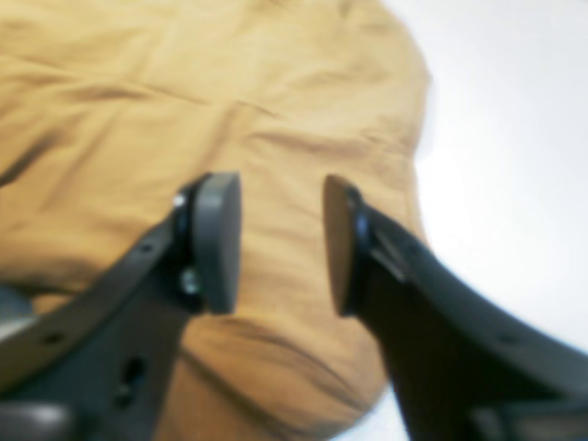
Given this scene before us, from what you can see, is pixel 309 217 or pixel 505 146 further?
pixel 505 146

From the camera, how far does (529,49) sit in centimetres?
39.9

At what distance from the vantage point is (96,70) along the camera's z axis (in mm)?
253

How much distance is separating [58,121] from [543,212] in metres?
0.381

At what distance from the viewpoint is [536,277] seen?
0.841ft

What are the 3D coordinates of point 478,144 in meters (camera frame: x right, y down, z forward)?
(0.169, -0.070, 0.317)

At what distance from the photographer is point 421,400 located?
0.232 ft

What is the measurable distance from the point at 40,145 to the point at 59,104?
0.119ft

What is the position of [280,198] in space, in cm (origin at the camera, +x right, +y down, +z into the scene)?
(-1.0, -1.5, 23.1)

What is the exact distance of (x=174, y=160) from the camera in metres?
0.229

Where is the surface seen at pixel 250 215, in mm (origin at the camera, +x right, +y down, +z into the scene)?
(-29, -3, 219)

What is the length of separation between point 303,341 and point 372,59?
263 millimetres

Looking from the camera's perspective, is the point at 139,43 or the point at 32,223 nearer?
the point at 32,223

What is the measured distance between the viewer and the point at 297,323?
193mm

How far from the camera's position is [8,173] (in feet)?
0.683

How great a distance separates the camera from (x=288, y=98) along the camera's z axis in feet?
0.892

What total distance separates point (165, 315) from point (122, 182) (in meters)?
0.165

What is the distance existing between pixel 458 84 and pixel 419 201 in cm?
16.3

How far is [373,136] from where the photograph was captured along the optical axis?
269 millimetres

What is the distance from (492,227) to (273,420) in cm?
21.9

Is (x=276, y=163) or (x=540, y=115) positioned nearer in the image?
(x=276, y=163)
